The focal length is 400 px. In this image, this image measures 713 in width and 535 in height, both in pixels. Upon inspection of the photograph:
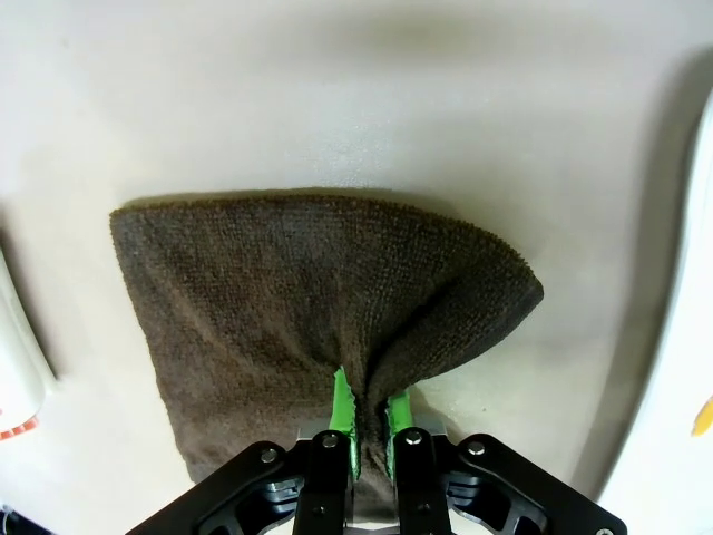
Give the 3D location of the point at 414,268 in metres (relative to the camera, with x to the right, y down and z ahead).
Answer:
(0.018, -0.002, 0.124)

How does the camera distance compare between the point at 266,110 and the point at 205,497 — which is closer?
the point at 205,497

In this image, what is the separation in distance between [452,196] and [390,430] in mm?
74

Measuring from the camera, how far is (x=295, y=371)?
15.0cm

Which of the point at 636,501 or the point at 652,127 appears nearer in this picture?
the point at 652,127

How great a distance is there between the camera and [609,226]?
12.1 centimetres

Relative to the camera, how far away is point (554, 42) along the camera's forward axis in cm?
10.0

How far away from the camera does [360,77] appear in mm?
114

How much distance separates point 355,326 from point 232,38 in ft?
0.337

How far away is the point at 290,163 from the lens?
0.128 meters

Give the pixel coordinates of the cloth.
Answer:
(291,302)

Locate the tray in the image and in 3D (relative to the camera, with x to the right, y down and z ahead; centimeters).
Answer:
(680,336), at (13.4, 2.6, 13.0)

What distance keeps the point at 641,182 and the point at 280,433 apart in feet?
0.557

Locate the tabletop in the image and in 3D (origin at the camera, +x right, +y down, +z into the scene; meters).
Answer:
[335,90], at (-0.006, -0.056, 0.116)

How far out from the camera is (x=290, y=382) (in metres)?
0.152

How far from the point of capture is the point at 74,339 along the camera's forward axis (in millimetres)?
181

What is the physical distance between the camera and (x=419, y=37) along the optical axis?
106 millimetres

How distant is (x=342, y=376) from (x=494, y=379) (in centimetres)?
6.1

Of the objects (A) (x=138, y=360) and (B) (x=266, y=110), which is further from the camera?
(A) (x=138, y=360)

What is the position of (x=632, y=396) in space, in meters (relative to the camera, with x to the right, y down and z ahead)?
(0.123, 0.054, 0.147)
